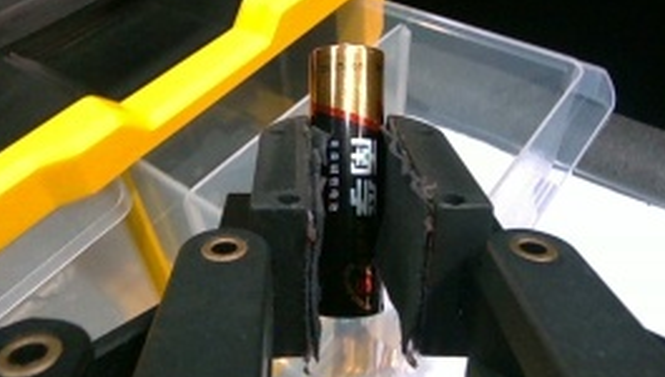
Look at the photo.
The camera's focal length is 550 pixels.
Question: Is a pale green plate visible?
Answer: no

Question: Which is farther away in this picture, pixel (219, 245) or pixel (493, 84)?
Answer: pixel (493, 84)

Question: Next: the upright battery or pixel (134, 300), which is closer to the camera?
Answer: upright battery

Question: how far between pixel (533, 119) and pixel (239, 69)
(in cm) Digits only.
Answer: 10.9

